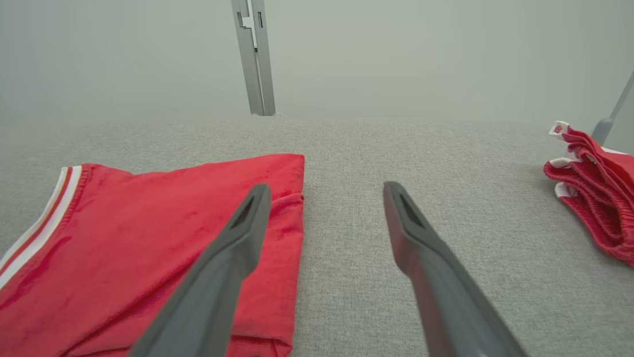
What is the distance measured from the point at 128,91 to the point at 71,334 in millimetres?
820

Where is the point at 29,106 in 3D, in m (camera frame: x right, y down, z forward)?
(-0.900, -0.223, 0.829)

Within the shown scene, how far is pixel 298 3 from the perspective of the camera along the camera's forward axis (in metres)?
0.650

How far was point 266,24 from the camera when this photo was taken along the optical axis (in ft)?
2.227

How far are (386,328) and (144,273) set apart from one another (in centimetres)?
16.2

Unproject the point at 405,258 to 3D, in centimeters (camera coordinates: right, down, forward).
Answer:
(2.6, 2.4, 8.6)

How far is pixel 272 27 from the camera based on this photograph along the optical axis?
681mm

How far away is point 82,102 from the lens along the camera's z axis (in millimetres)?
816

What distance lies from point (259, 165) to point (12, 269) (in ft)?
0.608

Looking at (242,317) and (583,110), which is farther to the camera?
(583,110)

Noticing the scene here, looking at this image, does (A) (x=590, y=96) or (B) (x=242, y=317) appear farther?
(A) (x=590, y=96)

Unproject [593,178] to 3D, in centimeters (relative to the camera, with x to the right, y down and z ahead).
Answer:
(24.3, 0.0, 24.3)

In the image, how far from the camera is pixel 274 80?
755 mm

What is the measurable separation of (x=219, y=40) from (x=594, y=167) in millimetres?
759

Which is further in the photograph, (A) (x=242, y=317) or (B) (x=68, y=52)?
(B) (x=68, y=52)

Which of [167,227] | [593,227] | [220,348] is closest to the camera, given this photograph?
[220,348]

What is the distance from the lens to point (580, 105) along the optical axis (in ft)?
2.431

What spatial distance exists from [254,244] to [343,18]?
708 millimetres

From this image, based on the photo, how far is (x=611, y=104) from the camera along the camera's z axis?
2.405 feet

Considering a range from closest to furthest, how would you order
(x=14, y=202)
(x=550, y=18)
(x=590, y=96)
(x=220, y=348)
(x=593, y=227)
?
(x=220, y=348), (x=593, y=227), (x=14, y=202), (x=550, y=18), (x=590, y=96)

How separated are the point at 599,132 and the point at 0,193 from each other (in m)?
1.263

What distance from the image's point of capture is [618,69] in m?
0.682

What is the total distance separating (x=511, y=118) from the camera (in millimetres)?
770
